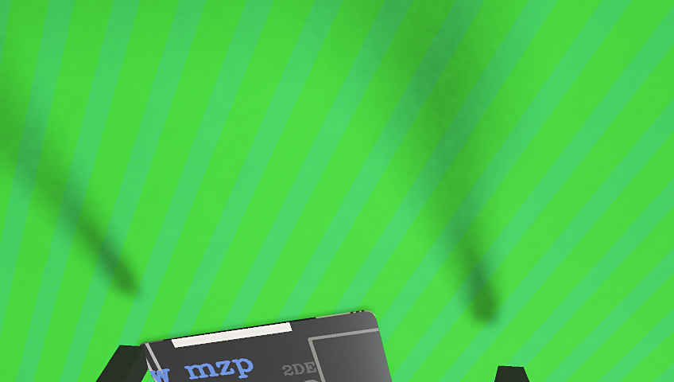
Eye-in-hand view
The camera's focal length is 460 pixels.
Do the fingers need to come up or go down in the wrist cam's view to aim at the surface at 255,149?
Up
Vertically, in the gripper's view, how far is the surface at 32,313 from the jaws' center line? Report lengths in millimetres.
2 millimetres up
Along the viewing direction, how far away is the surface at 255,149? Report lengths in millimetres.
129 millimetres
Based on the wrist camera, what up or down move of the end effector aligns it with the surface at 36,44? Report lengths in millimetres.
93 millimetres up
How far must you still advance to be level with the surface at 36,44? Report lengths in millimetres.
18 millimetres
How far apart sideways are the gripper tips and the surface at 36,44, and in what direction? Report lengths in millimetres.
75 millimetres to the left
